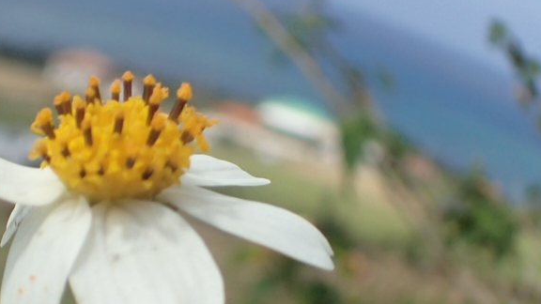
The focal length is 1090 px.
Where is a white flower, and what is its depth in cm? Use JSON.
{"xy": [120, 220], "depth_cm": 7.9}
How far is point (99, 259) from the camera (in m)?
0.07
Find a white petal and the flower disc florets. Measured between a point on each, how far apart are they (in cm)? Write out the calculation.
White petal: pixel (254, 222), depth: about 7.8 cm
Flower disc florets: pixel (119, 139), depth: about 8.2 cm
Difference in the image plane: about 1.2 cm
Depth difference = 8.2 - 7.8 = 0.4 cm
Straight-line distance = sqrt(difference in the image plane^2 + depth difference^2) = sqrt(1.2^2 + 0.4^2) = 1.3 cm
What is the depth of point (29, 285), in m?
0.07
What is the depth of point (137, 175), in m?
0.08
